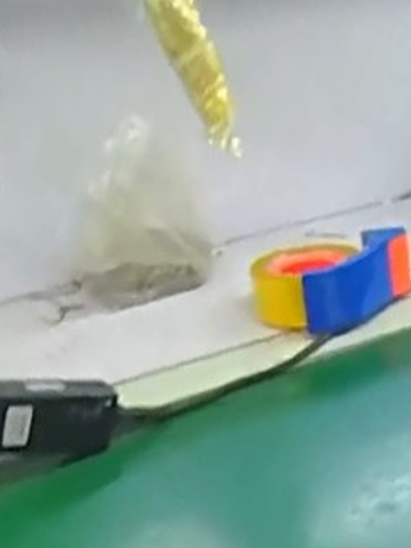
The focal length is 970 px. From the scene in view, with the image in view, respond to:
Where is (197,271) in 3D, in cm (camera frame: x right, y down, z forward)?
(-0.9, -0.2, 99.3)

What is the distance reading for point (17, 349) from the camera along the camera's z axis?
91.5 centimetres

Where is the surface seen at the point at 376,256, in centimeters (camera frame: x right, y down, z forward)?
(16.2, -1.6, 92.8)

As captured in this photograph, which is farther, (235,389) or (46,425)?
(235,389)

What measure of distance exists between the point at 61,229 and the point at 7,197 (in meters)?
0.07

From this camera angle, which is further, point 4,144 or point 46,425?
point 4,144

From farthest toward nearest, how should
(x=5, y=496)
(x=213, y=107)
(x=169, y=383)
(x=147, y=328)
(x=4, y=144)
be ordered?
(x=4, y=144), (x=147, y=328), (x=169, y=383), (x=5, y=496), (x=213, y=107)

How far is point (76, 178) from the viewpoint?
42.72 inches

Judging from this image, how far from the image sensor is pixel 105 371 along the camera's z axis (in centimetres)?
92.9

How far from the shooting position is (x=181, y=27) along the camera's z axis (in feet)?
1.03

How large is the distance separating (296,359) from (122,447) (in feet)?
0.63

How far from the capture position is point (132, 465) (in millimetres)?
786

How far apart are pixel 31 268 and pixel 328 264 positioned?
1.345 ft

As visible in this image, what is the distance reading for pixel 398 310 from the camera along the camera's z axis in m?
0.92

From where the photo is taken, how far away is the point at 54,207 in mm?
1129

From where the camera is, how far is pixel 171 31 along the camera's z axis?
0.32 m

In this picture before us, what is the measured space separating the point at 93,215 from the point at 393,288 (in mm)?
292

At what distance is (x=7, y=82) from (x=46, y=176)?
0.12m

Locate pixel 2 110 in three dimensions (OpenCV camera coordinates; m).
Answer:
(-0.220, -0.175, 1.068)

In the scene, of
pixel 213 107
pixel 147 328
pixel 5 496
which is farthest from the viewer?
pixel 147 328

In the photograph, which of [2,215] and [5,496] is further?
[2,215]

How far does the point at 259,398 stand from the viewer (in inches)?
34.55

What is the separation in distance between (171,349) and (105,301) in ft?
0.42
